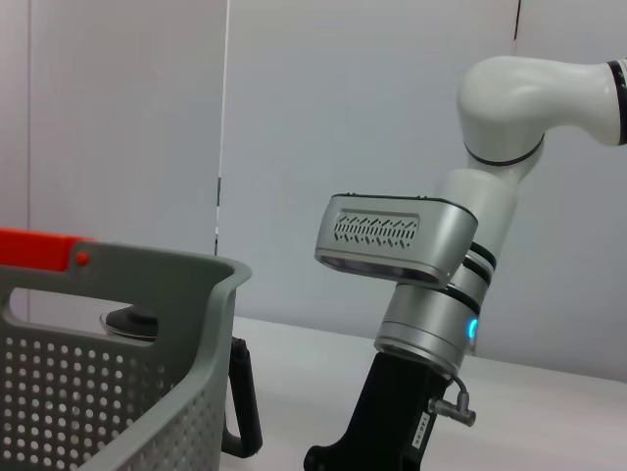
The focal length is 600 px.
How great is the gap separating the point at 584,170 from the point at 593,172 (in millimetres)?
11

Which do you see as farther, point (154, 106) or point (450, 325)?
point (154, 106)

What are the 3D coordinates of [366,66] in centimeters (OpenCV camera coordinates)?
(7.9, -23.0, 79.7)

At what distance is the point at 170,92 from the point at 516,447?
0.637 meters

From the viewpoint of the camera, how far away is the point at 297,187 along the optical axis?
841 millimetres

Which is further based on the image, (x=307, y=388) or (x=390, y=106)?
(x=390, y=106)

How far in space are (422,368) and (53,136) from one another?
74.5 centimetres

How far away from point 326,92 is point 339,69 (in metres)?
0.035

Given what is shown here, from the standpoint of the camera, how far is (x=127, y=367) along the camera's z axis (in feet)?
1.254

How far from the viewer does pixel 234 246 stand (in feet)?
2.868

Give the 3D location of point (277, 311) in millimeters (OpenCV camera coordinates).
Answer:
(-43, 106, 873)

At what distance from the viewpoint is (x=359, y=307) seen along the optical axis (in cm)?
84.4

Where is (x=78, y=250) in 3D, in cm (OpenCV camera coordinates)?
(-14.5, 0.7, 38.2)

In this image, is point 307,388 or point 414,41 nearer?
point 307,388

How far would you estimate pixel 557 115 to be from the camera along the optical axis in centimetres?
42.1

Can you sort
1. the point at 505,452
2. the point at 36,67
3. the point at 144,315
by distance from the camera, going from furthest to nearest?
the point at 36,67 > the point at 505,452 > the point at 144,315

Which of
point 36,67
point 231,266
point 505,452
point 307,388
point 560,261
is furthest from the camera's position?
point 36,67

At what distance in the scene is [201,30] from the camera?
83.8 cm

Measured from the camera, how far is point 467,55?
0.766m

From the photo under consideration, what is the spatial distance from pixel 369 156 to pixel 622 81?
42.2 centimetres

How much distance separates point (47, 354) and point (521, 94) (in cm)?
36.3

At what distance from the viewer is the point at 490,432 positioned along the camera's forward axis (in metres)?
0.577

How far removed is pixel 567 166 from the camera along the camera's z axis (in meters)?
0.757
